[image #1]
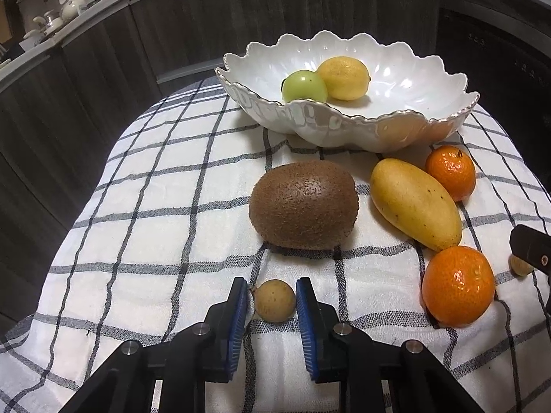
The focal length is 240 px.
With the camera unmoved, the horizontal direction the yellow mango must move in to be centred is left.
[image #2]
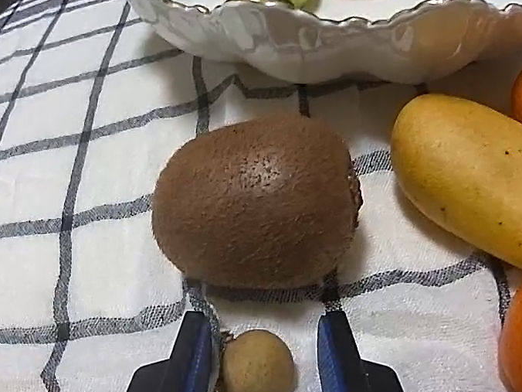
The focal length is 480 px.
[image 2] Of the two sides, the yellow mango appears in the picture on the right.
